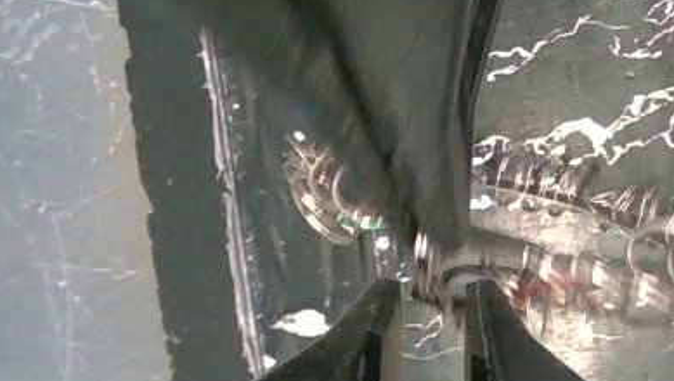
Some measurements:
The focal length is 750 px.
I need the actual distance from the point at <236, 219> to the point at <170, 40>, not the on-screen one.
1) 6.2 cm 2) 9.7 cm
2
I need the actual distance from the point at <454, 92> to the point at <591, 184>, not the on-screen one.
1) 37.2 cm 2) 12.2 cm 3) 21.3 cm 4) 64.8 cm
3
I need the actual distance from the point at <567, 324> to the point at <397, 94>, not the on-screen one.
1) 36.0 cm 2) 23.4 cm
2
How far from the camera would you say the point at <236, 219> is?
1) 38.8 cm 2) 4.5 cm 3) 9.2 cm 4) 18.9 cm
1
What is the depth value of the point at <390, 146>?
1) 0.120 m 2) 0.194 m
1
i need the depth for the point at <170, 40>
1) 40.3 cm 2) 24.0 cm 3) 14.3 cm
1
